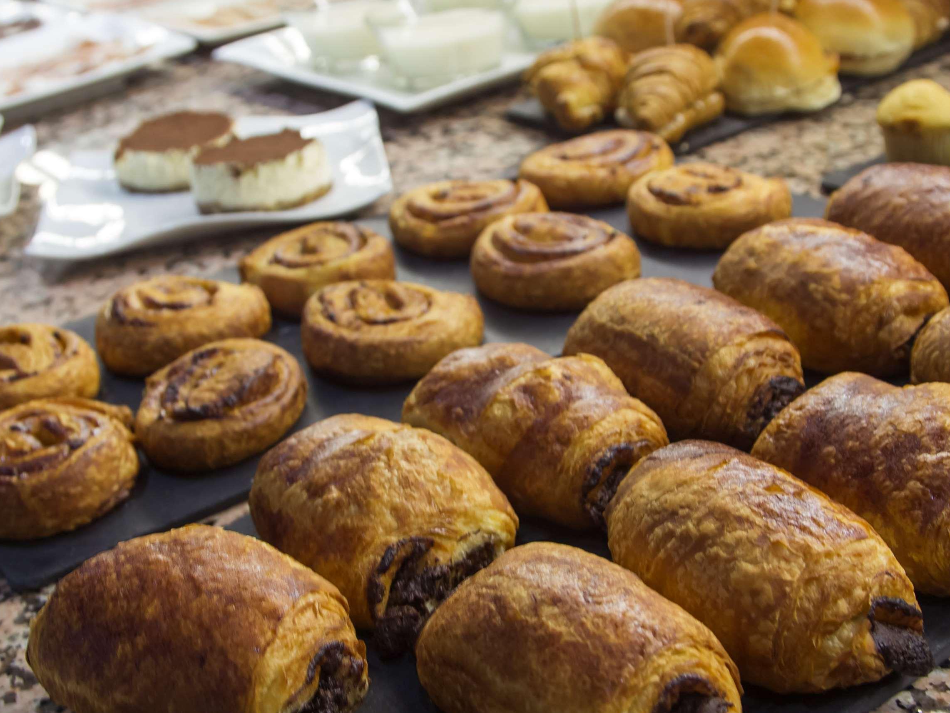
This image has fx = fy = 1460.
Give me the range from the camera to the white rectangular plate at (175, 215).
around 75.2 centimetres
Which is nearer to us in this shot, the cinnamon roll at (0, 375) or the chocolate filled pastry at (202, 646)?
the chocolate filled pastry
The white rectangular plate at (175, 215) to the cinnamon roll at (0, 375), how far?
around 20.1 centimetres
